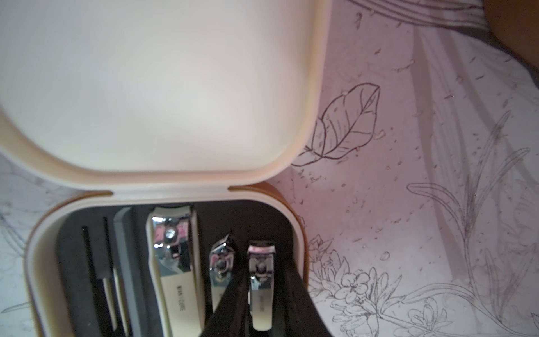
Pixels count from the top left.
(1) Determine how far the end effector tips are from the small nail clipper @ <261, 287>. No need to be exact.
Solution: 1 centimeter
